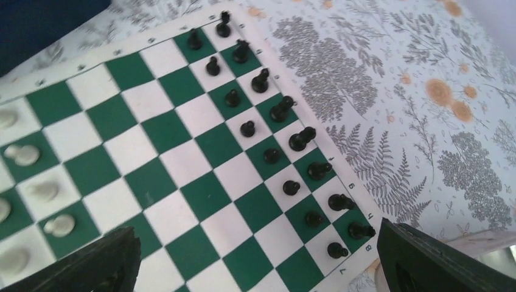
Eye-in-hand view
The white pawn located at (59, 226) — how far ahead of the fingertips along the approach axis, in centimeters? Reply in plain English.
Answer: Counting only the direction the gripper points, the white pawn located at (59, 226) is ahead of the jaw tips by 9.0 centimeters.
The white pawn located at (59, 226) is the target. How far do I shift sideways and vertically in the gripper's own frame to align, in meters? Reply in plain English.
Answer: To center the white pawn located at (59, 226) on the tool axis, the gripper moves 0.170 meters to the left and 0.079 meters down.
